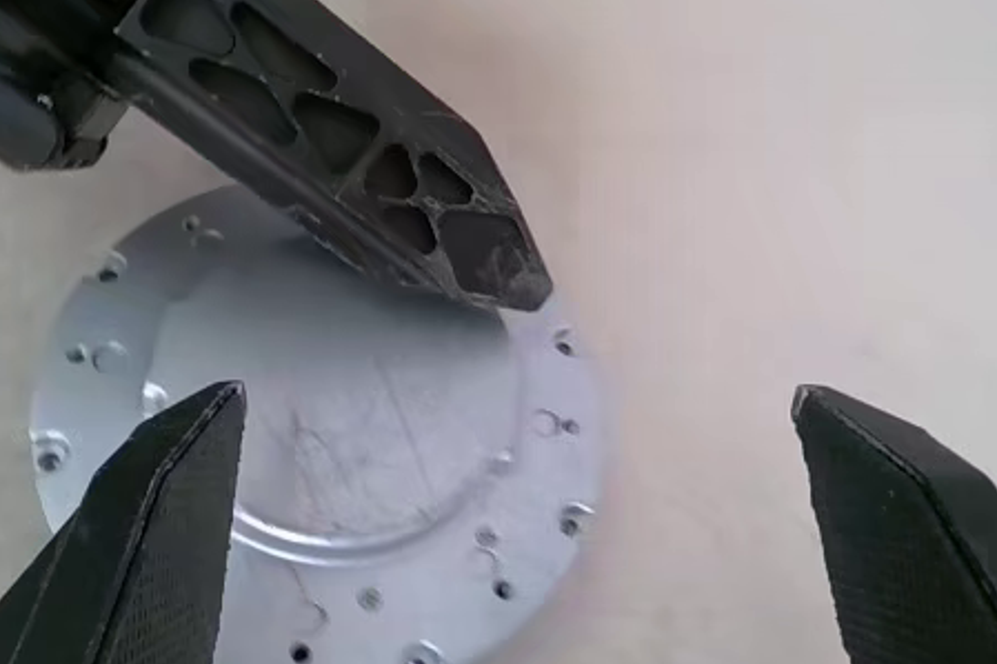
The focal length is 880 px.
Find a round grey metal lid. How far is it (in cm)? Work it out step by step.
Location: (416, 500)
Edges: (41, 371), (570, 561)
Apparent size = √((570 - 41)² + (561 - 371)²) = 562 px
Real size ≈ 10.2 cm
Distance = focal length × real size / apparent size = 880 × 10.2 / 562 = 16.0 cm
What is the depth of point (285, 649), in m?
0.141
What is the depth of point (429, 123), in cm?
13.9
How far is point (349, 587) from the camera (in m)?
0.147
